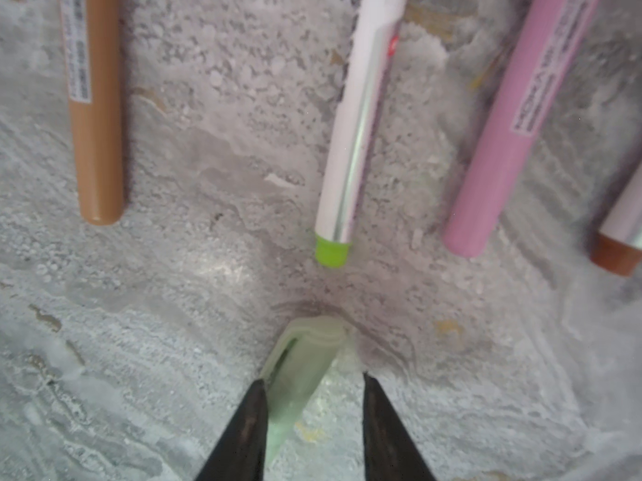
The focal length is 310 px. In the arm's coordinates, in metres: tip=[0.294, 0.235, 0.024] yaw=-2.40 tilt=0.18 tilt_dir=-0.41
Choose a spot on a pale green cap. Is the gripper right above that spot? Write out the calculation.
Pale green cap: pixel (301, 371)
Going straight down, the gripper lands at: (310, 388)
Gap right in the picture ≈ -0.003 m
Gap up in the picture ≈ 0.007 m
Picture right, in the arm's axes = (cos(yaw), sin(yaw)) = (cos(-2.40), sin(-2.40)) = (-0.737, -0.675)
Picture up, in the arm's axes = (-sin(yaw), cos(yaw)) = (0.675, -0.737)
Move = gap right * picture right + gap up * picture up = -0.003 * (-0.737, -0.675) + 0.007 * (0.675, -0.737) = (0.007, -0.003) m
Target = tip + move = (0.294, 0.235) + (0.007, -0.003) = (0.301, 0.232) m
Length of the move = sqrt(0.007^2 + (-0.003)^2) = 0.008 m
Lined up (within 0.02 m)? 0.008 < 0.02, so yes
